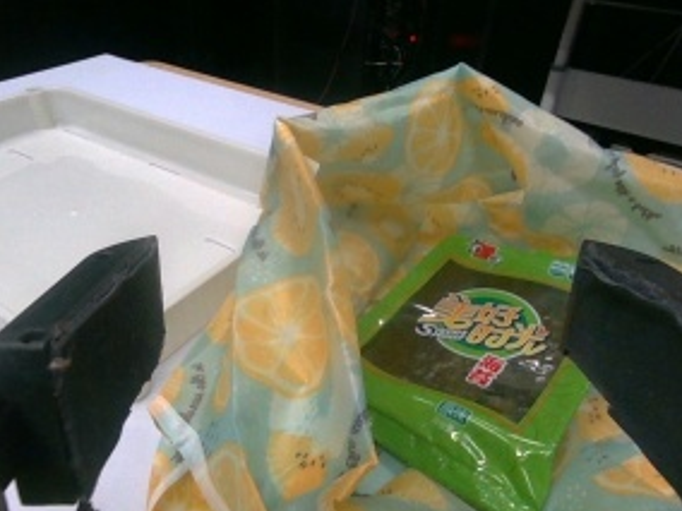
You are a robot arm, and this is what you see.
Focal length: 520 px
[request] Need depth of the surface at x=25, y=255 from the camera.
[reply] roughly 12.7 in
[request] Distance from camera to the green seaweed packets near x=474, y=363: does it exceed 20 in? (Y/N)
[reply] N
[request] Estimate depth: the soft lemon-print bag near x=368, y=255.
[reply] roughly 11.4 in
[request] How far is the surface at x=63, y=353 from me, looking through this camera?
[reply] roughly 2.4 in
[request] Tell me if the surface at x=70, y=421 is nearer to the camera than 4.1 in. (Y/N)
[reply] Y
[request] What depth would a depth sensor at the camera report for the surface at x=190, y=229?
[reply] roughly 14.1 in
